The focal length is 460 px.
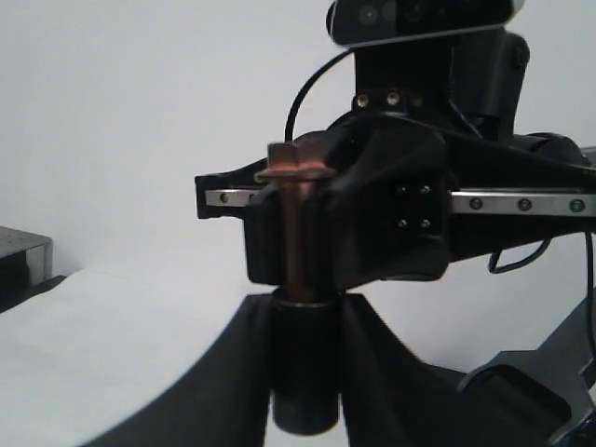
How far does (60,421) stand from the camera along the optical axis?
494 millimetres

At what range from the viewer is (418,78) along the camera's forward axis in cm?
18.7

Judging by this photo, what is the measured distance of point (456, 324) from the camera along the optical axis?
71.4 cm

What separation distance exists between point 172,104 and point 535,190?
0.673 m

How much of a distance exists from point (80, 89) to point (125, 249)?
0.280 meters

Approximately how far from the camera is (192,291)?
80.3 centimetres

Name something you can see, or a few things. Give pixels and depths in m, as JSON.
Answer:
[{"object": "black sleeve", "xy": [302, 372], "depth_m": 0.106}, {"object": "bolt", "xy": [297, 215], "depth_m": 0.109}]

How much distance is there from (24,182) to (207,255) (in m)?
0.364

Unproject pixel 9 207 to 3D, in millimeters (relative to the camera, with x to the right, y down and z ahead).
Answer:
(-531, 7, 854)

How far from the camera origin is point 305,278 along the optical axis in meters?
0.107

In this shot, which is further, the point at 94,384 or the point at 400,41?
the point at 94,384

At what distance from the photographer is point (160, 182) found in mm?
776

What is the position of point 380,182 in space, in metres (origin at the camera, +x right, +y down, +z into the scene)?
(0.025, -0.007, 0.140)

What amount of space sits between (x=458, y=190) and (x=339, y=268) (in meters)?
0.069

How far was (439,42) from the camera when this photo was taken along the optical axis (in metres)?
0.183

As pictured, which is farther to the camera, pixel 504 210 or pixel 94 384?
pixel 94 384

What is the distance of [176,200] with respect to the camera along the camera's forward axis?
77.6cm

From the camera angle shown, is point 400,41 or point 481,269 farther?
point 481,269
